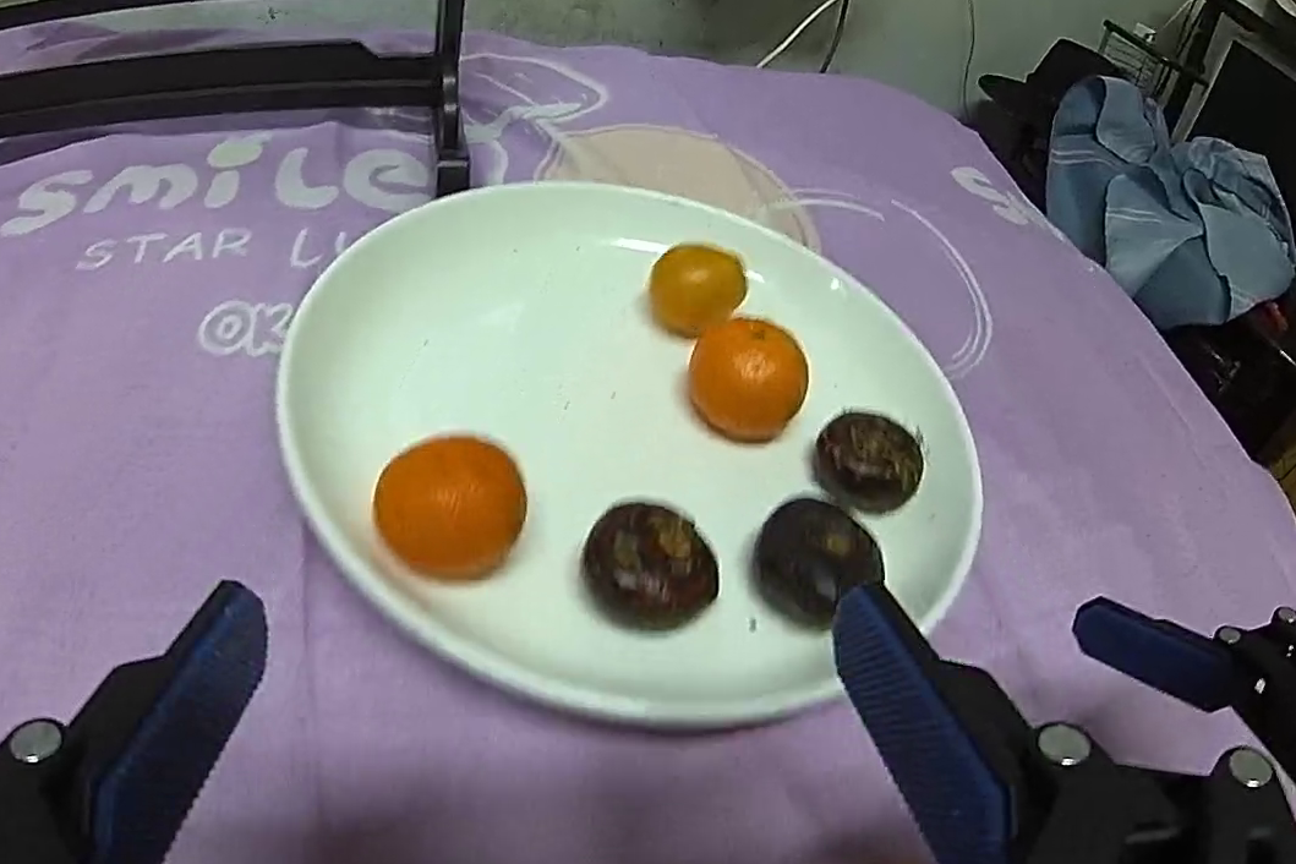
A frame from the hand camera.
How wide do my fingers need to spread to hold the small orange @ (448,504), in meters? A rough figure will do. 0.04 meters.
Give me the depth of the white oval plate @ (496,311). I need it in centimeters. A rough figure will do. 31 centimeters.
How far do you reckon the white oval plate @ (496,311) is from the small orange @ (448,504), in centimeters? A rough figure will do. 13 centimeters.
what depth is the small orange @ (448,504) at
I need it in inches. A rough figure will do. 8 inches.
